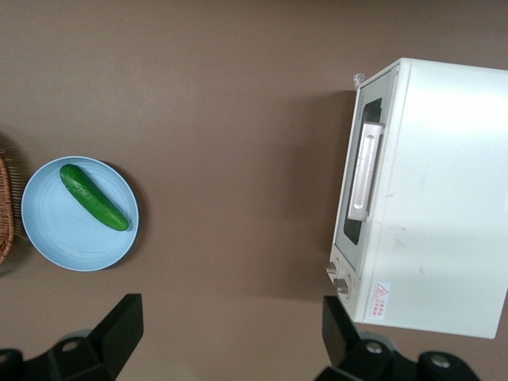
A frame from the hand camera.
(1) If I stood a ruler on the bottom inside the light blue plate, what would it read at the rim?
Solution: 1.9 cm
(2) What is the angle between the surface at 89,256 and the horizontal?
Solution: 22°
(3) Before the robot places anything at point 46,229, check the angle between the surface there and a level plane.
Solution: 22°
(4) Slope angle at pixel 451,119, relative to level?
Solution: 2°
